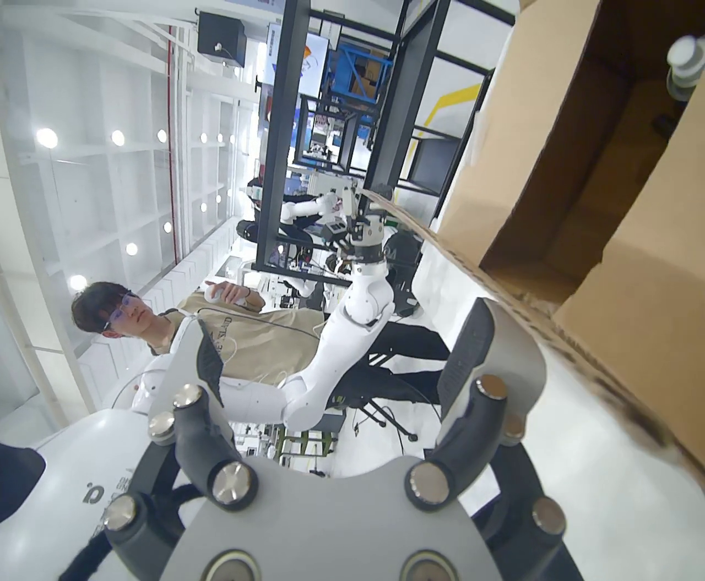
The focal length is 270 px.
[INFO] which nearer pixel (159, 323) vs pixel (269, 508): Pixel (269, 508).
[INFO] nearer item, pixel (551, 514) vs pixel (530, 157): Pixel (551, 514).
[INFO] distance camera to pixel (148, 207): 3869 mm.
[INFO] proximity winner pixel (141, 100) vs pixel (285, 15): Pixel (285, 15).
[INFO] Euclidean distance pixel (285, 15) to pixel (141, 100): 4253 mm.
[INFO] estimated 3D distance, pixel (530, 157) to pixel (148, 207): 4988 mm.
